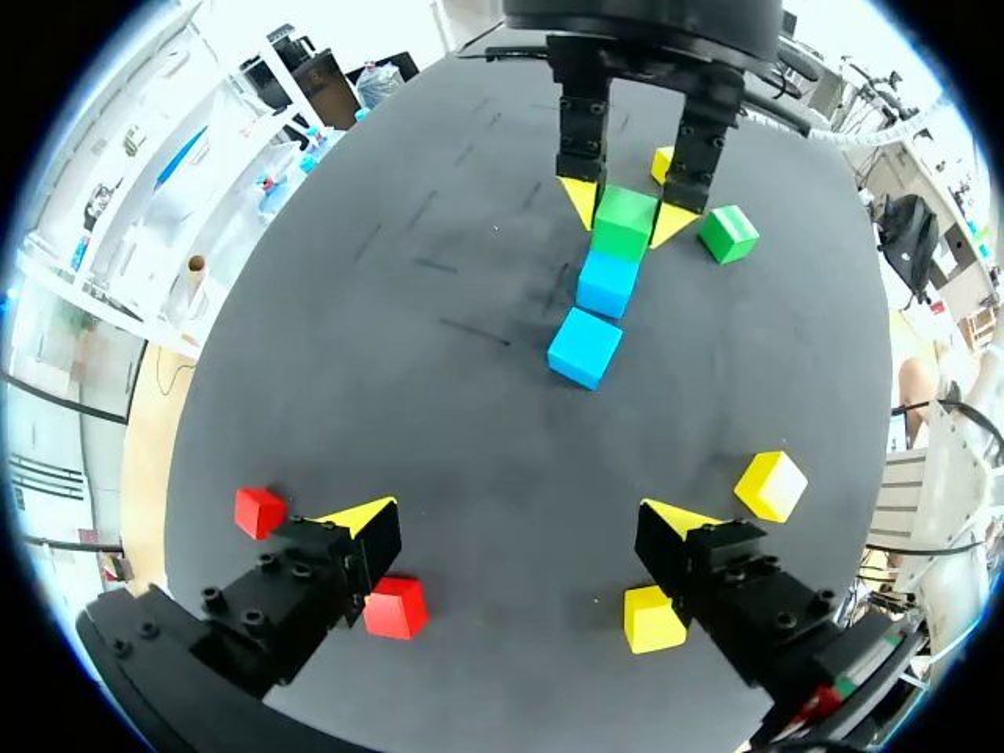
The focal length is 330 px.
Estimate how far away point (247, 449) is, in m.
0.209
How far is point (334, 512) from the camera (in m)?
0.189
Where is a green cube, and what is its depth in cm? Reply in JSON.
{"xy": [727, 234], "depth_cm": 17.4}
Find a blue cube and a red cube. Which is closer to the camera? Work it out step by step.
Blue cube: at (581, 353), depth ~ 16.5 cm
Red cube: at (396, 612), depth ~ 14.2 cm
Comparison: 14.2 < 16.5
Closer to the camera: red cube
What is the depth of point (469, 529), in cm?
17.8
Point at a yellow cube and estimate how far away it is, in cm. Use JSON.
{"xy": [772, 485], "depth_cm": 13.4}
